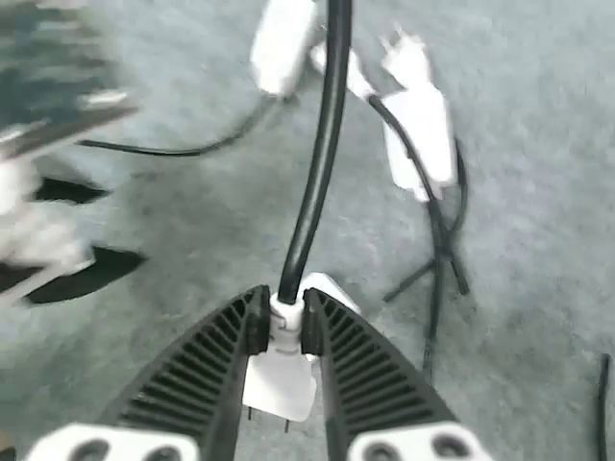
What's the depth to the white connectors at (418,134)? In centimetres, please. Close to 23.3 centimetres.
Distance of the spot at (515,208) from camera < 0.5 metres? yes
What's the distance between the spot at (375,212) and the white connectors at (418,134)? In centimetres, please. approx 4.7 centimetres
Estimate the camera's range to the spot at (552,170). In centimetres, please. Around 24.3 centimetres.
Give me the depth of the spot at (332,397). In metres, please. Roughly 0.090 metres from the viewpoint.
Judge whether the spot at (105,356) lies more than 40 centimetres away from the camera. no
